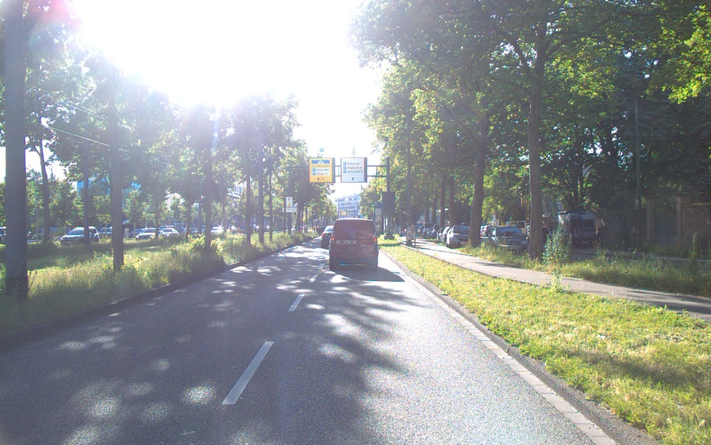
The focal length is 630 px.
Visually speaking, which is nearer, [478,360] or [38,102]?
[478,360]

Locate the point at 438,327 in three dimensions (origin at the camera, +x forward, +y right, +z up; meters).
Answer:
(9.76, 1.29, -1.54)

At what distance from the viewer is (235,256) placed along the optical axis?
24.8 metres

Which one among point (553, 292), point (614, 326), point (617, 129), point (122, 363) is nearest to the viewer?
point (122, 363)

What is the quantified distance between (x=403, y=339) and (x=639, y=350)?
3090mm

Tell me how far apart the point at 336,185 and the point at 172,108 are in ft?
140

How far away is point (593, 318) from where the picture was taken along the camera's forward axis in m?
9.05

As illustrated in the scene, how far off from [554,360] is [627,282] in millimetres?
8648

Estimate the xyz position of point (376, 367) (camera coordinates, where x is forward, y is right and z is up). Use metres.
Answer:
(7.02, 0.23, -1.53)

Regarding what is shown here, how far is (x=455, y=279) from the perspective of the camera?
15.8 m

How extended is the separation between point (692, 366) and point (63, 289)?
1042 centimetres

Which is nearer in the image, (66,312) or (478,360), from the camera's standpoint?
(478,360)

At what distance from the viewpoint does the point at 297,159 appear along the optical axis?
55.1m

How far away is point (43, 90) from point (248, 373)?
31.5 meters

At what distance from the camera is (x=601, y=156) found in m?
50.6

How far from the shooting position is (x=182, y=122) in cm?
2301

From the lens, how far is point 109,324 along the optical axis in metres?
9.98

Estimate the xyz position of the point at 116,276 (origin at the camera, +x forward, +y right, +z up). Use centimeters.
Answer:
(1456, -547, -116)

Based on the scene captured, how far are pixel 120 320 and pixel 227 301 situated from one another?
2870 millimetres

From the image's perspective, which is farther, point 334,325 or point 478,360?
point 334,325

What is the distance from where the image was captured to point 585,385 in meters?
5.72

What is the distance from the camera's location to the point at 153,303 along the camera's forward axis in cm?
1270

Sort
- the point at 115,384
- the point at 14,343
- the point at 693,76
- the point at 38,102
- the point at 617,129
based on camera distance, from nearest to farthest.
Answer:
1. the point at 115,384
2. the point at 14,343
3. the point at 693,76
4. the point at 38,102
5. the point at 617,129
